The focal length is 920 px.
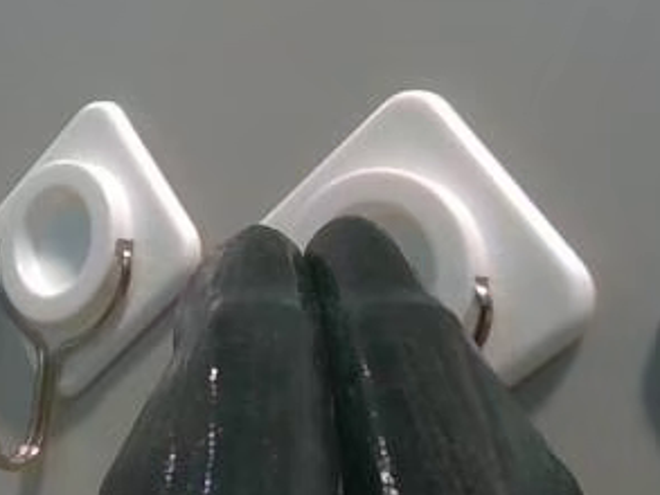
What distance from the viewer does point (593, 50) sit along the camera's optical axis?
4.64 inches

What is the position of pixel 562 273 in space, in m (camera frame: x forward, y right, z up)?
(0.116, 0.028, -0.003)

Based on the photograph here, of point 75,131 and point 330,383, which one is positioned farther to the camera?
point 75,131

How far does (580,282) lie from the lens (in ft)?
0.380

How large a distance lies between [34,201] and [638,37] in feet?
0.346

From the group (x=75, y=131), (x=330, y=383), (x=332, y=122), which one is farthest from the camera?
(x=75, y=131)

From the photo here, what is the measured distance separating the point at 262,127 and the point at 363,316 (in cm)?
7.2

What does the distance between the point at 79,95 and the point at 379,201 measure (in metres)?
0.070

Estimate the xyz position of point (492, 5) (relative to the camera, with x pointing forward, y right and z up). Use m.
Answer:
(0.127, 0.022, 0.033)

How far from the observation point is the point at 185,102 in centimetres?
15.2

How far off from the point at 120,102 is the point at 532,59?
0.243 ft

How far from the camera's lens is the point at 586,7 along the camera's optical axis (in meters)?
0.120

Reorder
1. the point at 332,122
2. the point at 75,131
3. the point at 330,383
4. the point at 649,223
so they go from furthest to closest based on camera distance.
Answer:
the point at 75,131, the point at 332,122, the point at 649,223, the point at 330,383

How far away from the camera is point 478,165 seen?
11.9 cm

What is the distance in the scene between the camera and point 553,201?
11.8 cm

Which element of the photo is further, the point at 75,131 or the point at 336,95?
the point at 75,131

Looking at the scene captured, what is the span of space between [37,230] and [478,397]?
11.7cm

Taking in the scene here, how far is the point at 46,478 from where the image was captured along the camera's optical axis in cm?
15.8

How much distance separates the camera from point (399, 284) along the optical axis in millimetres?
88

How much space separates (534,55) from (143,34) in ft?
0.238

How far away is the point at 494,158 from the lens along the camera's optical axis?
0.124 m

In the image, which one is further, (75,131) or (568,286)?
(75,131)

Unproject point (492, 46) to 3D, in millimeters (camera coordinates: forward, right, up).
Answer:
(126, 22, 27)
